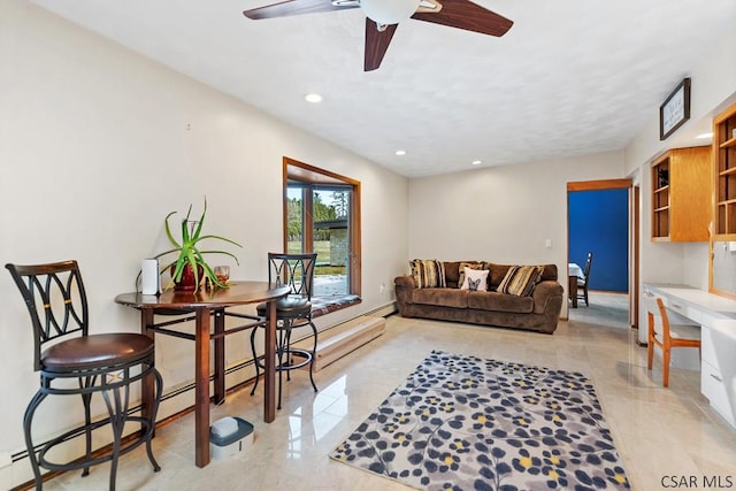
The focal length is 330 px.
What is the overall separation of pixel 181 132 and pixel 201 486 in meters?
2.24

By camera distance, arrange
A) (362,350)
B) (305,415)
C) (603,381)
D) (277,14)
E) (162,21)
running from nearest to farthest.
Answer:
(277,14)
(162,21)
(305,415)
(603,381)
(362,350)

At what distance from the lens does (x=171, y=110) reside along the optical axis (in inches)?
93.5

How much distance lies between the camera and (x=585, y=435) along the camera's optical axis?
2.08m

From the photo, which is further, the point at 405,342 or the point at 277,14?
the point at 405,342

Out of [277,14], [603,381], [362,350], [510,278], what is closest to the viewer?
[277,14]

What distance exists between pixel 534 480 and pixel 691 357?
2571mm

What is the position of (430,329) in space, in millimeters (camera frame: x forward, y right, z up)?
(4676, 882, -1181)

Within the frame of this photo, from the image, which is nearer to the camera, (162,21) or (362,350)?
(162,21)

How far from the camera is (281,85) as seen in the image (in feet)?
8.69

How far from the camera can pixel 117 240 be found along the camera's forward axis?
208cm

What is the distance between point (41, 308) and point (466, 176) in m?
5.53

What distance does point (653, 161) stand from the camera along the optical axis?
12.3ft

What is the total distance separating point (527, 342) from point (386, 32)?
12.5 ft

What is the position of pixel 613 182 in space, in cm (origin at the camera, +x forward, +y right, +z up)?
(481, 356, 92)

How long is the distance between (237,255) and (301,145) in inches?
57.9

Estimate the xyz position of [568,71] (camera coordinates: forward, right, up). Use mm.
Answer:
(2467, 1489, 1289)

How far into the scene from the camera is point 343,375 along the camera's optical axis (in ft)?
10.0

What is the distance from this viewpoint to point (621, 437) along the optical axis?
206 centimetres

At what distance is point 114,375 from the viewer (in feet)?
6.61

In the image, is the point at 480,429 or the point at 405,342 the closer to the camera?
the point at 480,429

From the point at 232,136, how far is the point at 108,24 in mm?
1040

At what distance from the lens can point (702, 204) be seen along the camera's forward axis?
3258 millimetres
